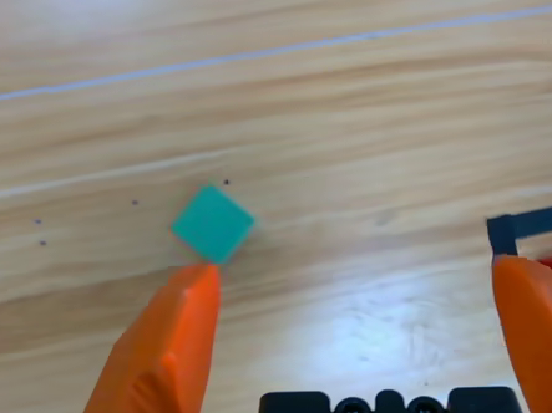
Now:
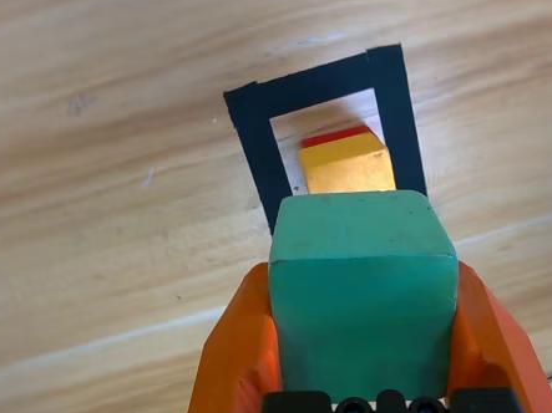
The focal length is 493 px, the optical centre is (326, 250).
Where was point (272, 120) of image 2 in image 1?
[516, 240]
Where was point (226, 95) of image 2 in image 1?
[488, 220]
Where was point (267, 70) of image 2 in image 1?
[516, 207]
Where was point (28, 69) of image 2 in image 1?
[356, 192]
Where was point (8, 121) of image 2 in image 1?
[332, 226]
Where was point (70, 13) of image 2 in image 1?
[394, 159]
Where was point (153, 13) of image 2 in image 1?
[447, 164]
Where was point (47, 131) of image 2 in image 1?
[357, 236]
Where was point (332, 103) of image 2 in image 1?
out of view
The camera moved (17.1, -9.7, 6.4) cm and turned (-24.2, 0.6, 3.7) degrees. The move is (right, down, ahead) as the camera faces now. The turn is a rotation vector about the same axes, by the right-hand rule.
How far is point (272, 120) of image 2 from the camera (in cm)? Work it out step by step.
Match in image 1: (516, 240)
Lens distortion: small
Without the rotation = (516, 240) rotated by (24.2, -0.6, -3.7) degrees = (523, 3)
Shift in x = 523 - 272 = 251 px
Pixels from centre = 523 - 326 = 197 px
Depth = (focal length * move right - pixels from centre * move ahead) / shift = (493 * 17.1 - 197 * 6.4) / 251 = (8430.3 - 1260.8) / 251 = 7169.5 / 251 = 28.6 cm
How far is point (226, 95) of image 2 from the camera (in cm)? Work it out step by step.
Match in image 1: (488, 220)
Lens distortion: small
Without the rotation = (488, 220) rotated by (24.2, -0.6, -3.7) degrees = (493, -20)
Shift in x = 493 - 226 = 267 px
Pixels from centre = 493 - 326 = 167 px
Depth = (focal length * move right - pixels from centre * move ahead) / shift = (493 * 17.1 - 167 * 6.4) / 267 = (8430.3 - 1068.8) / 267 = 7361.5 / 267 = 27.6 cm
